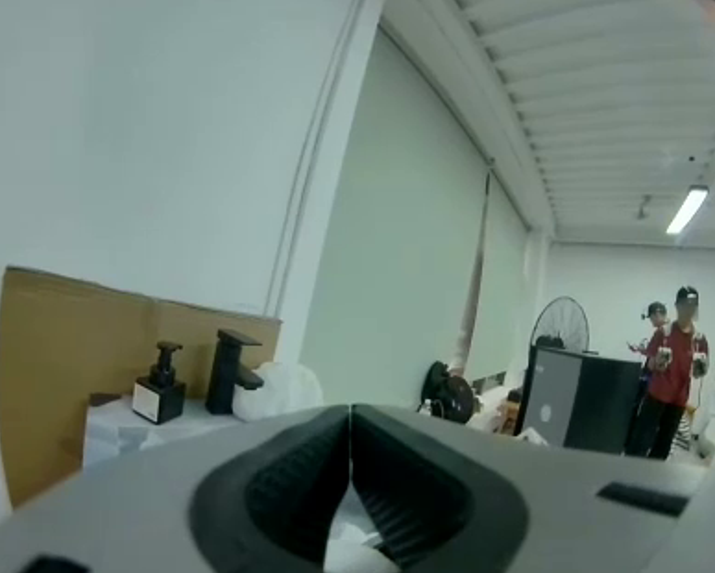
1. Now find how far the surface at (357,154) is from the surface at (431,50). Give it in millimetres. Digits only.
958
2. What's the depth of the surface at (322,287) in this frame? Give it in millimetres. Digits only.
1032
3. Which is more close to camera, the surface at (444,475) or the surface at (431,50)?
surface at (444,475)
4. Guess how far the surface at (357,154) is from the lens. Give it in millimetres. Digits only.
1098
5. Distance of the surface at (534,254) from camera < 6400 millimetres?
yes
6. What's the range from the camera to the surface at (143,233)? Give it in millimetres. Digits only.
470
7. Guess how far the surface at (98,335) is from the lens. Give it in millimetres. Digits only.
405
